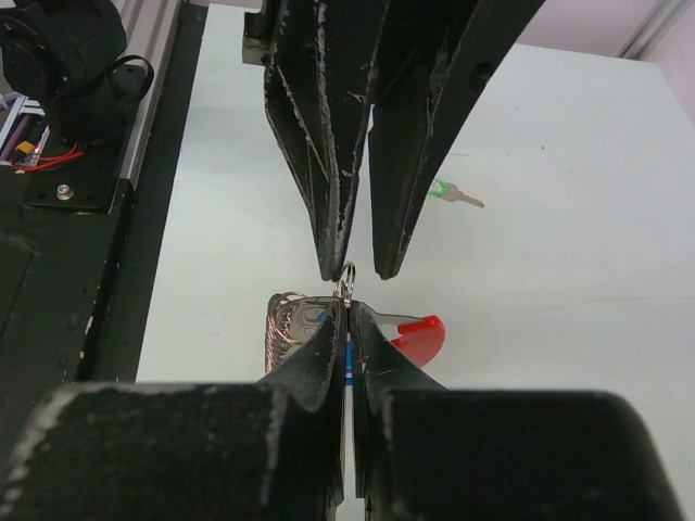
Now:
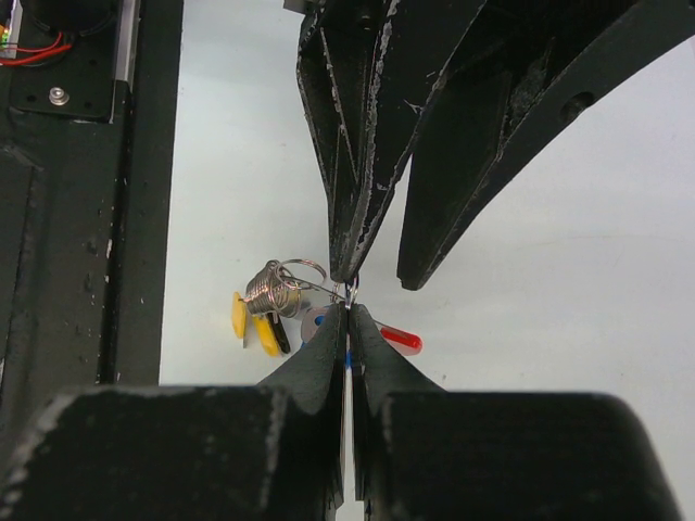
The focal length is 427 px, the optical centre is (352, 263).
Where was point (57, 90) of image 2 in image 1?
[63, 187]
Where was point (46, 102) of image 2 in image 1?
[53, 198]
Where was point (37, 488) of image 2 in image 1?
on the gripper
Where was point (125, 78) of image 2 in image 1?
[128, 177]
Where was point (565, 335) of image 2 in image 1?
hidden
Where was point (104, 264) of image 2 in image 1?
[82, 340]
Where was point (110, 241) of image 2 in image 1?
[91, 318]
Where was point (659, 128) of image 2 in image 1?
[669, 189]
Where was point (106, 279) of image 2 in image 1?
[81, 355]
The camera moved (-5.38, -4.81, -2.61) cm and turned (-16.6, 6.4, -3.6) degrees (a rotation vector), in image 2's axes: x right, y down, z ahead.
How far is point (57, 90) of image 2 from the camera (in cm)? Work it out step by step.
Same point in image 1: (63, 187)
Lens distortion: small
With the camera's turn undone = (63, 187) rotated by (16.6, -6.4, 3.6) degrees = (-42, 9)
Shift in x = -42 - 57 = -99 px
Pixels from centre = -42 - 352 = -394 px
Depth = (focal length · move right - pixels from centre · move ahead) / shift = (427 · (-5.38) - (-394) · (-2.61)) / (-99) = (-2297.26 - 1028.34) / (-99) = -3325.6 / (-99) = 33.6 cm
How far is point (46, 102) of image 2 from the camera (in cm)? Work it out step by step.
Same point in image 1: (53, 198)
Lens distortion: small
With the camera's turn undone = (53, 198) rotated by (16.6, -6.4, 3.6) degrees = (-53, 22)
Shift in x = -53 - 46 = -99 px
Pixels from centre = -53 - 352 = -405 px
Depth = (focal length · move right - pixels from centre · move ahead) / shift = (427 · (-5.38) - (-405) · (-2.61)) / (-99) = (-2297.26 - 1057.05) / (-99) = -3354.31 / (-99) = 33.9 cm
